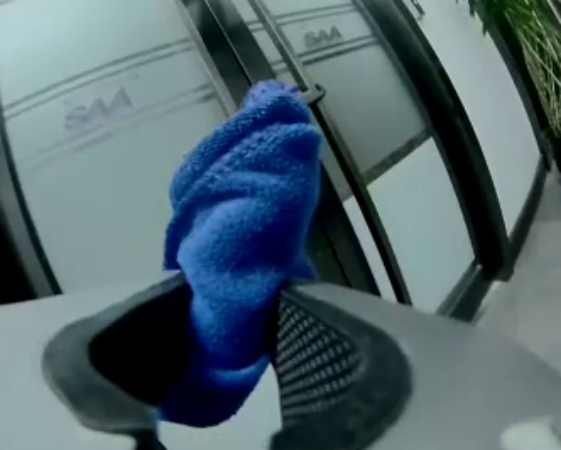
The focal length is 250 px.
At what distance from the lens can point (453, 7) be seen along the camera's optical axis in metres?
1.078

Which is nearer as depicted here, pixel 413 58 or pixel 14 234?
pixel 14 234

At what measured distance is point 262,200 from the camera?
0.094 m

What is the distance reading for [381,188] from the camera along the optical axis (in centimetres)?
87.7

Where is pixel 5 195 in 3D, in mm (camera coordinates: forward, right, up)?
(416, -665, 22)

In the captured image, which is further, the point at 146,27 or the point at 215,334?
the point at 146,27

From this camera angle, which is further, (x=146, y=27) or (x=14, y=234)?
(x=146, y=27)

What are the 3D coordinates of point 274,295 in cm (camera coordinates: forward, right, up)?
(10.6, -0.2, -2.8)

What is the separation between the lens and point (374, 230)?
76.3 cm

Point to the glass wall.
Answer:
[114,105]

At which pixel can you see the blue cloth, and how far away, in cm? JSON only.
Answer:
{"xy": [239, 219], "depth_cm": 9.3}

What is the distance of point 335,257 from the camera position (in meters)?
0.794

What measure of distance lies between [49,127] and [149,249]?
0.420m

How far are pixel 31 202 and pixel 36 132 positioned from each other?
0.185 m

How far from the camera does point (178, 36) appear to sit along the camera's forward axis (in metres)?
0.572

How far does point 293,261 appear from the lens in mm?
109

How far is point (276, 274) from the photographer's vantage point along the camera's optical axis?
0.106 m

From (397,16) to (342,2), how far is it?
26.1 cm

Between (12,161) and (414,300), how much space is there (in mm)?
1359
